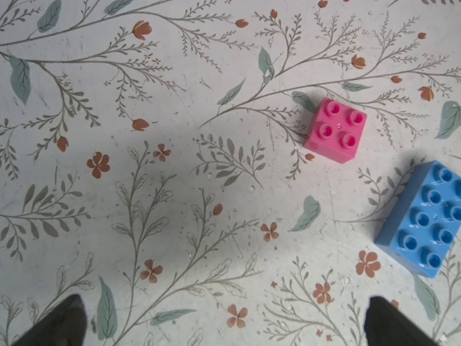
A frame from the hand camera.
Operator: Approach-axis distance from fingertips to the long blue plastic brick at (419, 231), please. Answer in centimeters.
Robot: 7.2 cm
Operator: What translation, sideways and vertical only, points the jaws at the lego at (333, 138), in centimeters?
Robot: 6.9 cm right; 1.2 cm up
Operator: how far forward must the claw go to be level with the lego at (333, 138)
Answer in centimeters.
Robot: 10.8 cm
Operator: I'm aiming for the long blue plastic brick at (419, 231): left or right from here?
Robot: right
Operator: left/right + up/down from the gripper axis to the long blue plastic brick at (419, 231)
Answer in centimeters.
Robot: 11.7 cm right; 3.1 cm down
